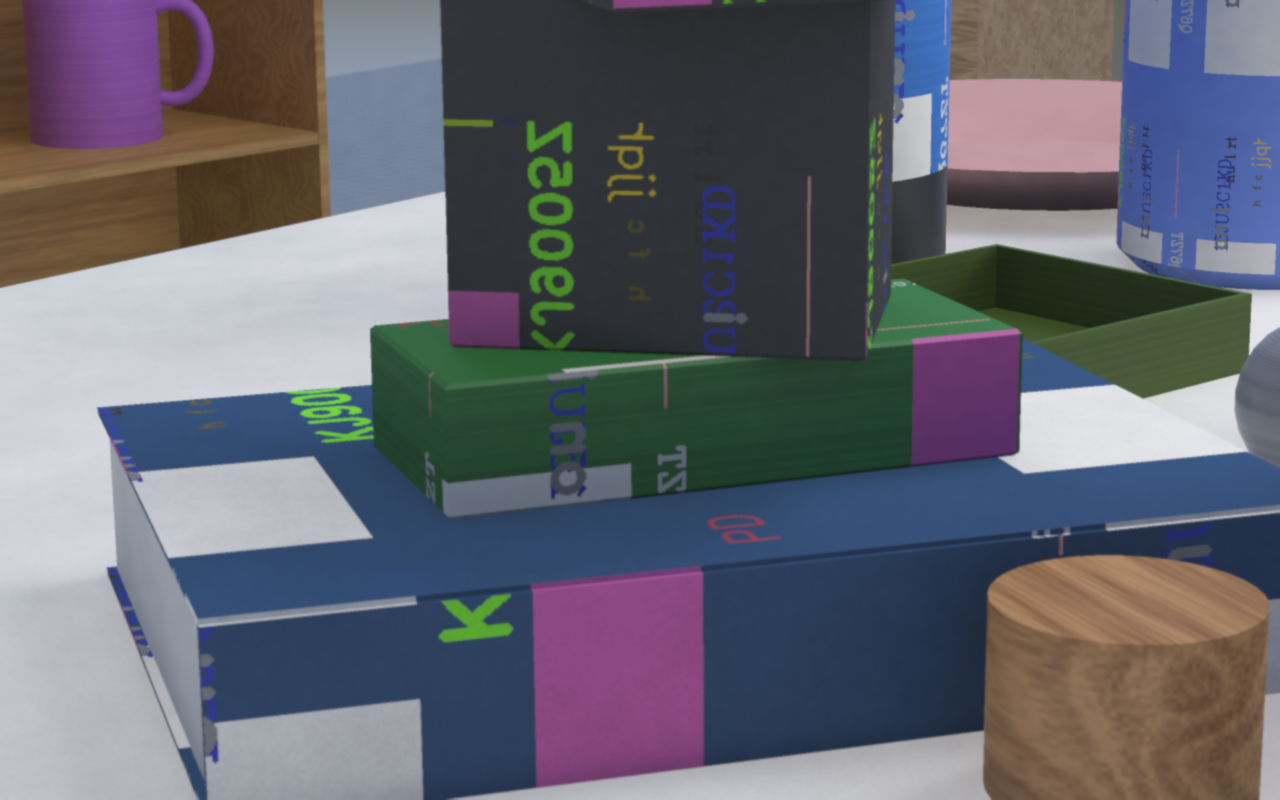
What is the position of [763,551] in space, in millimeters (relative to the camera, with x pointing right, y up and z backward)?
(21, -25, -453)

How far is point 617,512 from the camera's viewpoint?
476 mm

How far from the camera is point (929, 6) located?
0.76 m

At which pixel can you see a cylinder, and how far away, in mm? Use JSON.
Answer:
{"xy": [1124, 682], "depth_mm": 417}

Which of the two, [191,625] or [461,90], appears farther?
[461,90]

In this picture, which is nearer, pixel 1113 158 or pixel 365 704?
pixel 365 704

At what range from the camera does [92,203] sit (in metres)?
1.94

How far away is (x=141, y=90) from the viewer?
5.958 feet

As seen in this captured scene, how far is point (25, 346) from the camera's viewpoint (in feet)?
2.47

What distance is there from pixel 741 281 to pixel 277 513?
9.1 cm

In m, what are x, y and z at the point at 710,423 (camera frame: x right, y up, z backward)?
(0.013, -0.004, -0.484)

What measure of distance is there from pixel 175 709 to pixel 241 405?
8.9 cm

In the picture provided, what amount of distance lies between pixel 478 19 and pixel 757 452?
0.09 m

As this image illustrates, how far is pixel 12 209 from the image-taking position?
1894 mm

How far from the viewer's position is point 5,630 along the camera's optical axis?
0.52m

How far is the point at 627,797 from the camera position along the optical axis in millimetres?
442

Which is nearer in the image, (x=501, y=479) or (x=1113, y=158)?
(x=501, y=479)

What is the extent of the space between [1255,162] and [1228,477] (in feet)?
1.05
